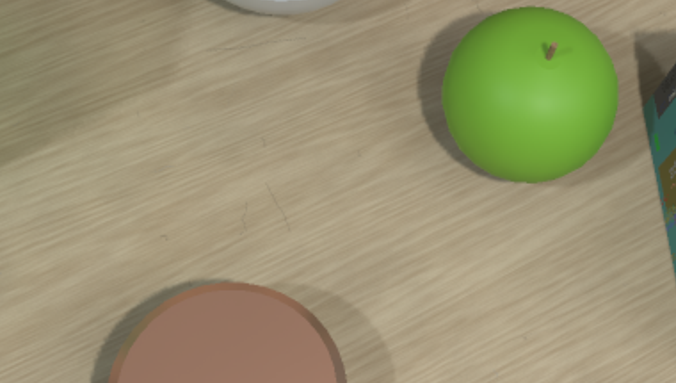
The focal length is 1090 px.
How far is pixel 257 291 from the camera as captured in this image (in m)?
0.41

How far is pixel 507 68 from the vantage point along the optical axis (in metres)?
0.41

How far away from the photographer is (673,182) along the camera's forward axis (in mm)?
449

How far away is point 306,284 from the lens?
445mm

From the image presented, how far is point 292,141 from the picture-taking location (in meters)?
0.47

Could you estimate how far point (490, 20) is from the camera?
1.415 feet

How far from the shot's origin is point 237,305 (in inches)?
15.92

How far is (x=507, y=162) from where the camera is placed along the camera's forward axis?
1.393 ft
